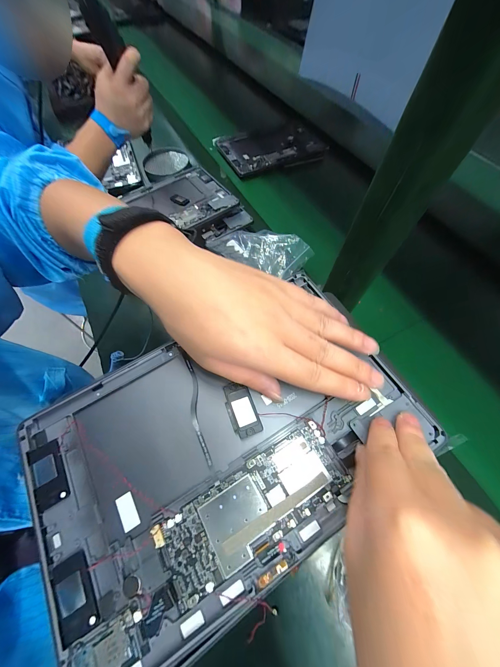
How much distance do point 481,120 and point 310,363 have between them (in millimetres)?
197

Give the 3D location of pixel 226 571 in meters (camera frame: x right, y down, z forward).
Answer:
(-0.014, 0.137, 0.140)

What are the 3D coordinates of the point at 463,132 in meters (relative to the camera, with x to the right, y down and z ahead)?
(0.145, -0.137, 0.165)

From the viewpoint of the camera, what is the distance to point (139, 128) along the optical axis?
47.2 centimetres

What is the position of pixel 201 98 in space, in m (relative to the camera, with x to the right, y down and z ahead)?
(-0.155, -0.749, 0.770)

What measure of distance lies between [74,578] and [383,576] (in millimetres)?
169

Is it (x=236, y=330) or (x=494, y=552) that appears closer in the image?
(x=494, y=552)

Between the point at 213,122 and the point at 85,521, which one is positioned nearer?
the point at 85,521

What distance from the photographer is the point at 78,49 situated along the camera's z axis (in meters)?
0.643

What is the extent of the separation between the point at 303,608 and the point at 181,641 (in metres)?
0.210

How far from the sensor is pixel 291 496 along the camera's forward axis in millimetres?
153

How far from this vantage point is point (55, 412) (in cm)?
18.4

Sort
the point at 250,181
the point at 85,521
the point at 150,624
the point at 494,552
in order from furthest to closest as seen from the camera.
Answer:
1. the point at 250,181
2. the point at 85,521
3. the point at 150,624
4. the point at 494,552

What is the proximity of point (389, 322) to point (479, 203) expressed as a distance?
1.667ft

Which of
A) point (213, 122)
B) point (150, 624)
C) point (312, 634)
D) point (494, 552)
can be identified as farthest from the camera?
point (213, 122)

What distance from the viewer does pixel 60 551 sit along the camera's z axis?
0.487ft

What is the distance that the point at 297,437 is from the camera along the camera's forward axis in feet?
0.554

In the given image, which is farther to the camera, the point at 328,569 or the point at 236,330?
the point at 328,569

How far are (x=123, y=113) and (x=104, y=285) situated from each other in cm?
31.8

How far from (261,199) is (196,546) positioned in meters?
0.618

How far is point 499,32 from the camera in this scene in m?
0.123

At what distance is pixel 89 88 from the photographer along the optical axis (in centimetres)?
69.7

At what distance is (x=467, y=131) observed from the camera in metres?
0.164
